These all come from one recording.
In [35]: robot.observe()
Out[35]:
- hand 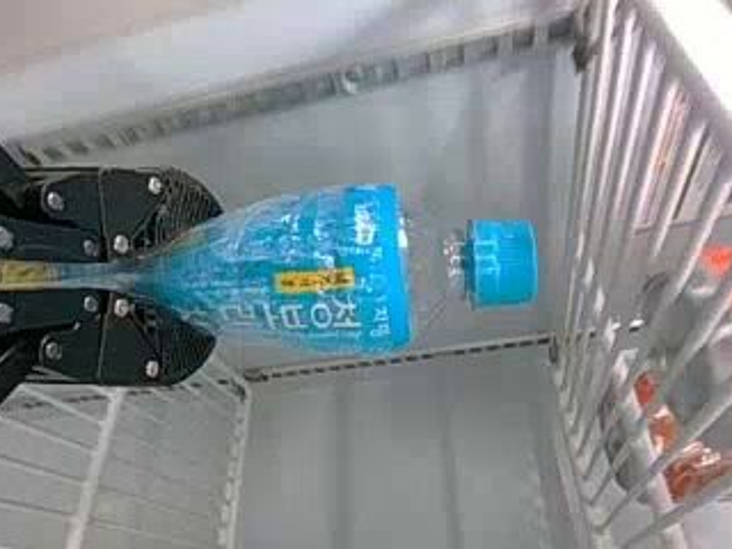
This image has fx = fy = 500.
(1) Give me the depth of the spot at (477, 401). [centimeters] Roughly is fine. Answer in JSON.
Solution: {"result_cm": 43}
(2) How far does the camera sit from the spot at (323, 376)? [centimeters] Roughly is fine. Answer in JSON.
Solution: {"result_cm": 46}
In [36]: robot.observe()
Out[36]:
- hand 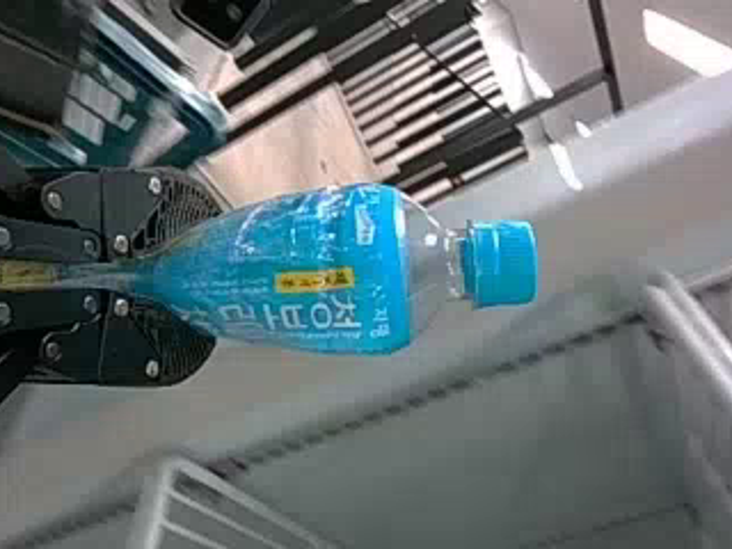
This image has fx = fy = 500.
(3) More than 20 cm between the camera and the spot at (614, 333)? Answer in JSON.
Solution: {"result": true}
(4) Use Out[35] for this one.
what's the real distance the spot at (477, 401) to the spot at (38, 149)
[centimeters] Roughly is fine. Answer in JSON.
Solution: {"result_cm": 36}
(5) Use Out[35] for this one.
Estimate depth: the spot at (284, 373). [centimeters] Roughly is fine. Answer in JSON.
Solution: {"result_cm": 46}
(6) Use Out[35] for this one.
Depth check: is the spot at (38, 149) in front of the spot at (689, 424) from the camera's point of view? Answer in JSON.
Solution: {"result": false}
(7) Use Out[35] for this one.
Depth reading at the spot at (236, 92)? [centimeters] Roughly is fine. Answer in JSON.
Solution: {"result_cm": 22}
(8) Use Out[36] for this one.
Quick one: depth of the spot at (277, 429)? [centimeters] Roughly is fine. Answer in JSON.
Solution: {"result_cm": 31}
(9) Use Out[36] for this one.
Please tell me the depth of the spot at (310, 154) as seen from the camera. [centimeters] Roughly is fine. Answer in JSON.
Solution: {"result_cm": 179}
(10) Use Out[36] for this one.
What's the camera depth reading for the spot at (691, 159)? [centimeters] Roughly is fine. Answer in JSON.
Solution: {"result_cm": 20}
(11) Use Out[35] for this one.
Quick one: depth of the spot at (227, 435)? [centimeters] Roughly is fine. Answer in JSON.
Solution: {"result_cm": 44}
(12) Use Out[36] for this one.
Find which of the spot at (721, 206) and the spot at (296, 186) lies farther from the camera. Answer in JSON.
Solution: {"result": "spot at (296, 186)"}
